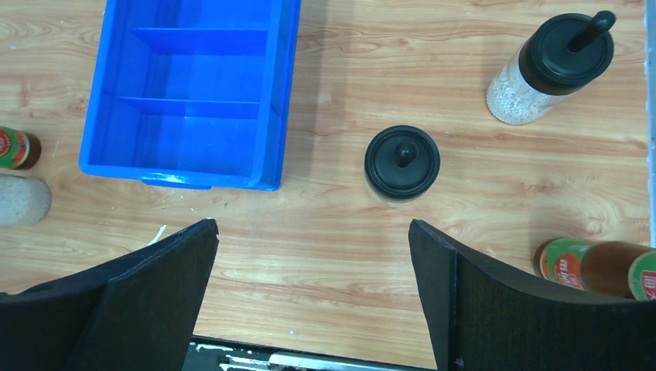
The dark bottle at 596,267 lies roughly 9.6 in from the fingertips.
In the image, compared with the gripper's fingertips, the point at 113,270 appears lower.
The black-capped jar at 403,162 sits 5.4 in from the gripper's fingertips.
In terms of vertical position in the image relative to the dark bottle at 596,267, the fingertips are further up.
